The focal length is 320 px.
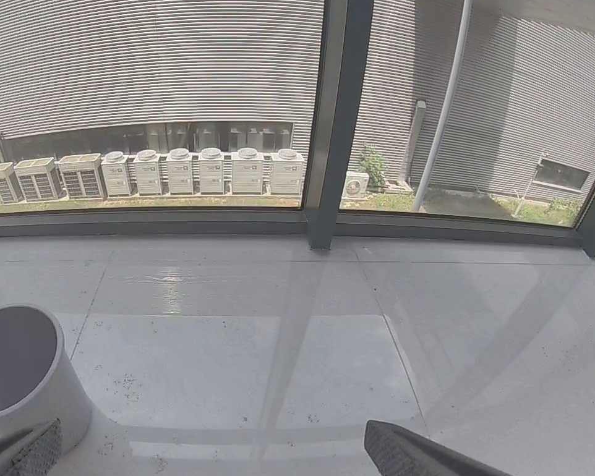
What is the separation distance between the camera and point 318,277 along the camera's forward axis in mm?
933

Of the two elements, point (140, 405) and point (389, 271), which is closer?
point (140, 405)

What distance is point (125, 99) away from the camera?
0.813 meters

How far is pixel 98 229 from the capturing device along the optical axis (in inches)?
36.70

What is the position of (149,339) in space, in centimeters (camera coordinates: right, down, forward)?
(-34.1, 23.8, 66.9)

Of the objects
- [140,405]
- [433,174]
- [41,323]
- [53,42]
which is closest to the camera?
[41,323]

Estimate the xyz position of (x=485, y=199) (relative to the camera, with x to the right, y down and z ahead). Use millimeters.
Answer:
(753, -159, 1242)

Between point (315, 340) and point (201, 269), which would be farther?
point (201, 269)

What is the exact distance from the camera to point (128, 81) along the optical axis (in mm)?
789

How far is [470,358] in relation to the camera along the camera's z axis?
77.0 centimetres

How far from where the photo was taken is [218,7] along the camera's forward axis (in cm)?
73.9

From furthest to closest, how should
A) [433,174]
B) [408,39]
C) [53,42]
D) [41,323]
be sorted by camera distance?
1. [433,174]
2. [408,39]
3. [53,42]
4. [41,323]

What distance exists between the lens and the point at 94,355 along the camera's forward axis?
601 millimetres

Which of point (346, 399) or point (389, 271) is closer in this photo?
point (346, 399)

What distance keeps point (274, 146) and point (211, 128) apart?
202mm

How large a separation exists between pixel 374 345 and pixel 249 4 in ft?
3.030

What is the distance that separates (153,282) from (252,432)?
49.4 cm

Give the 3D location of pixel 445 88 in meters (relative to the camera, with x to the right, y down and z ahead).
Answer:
(0.487, -0.476, 0.983)

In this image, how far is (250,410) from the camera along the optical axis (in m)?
0.585

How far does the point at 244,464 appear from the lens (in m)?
0.496

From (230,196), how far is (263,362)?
1.897 ft

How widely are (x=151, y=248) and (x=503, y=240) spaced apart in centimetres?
135.1

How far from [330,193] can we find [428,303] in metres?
0.418
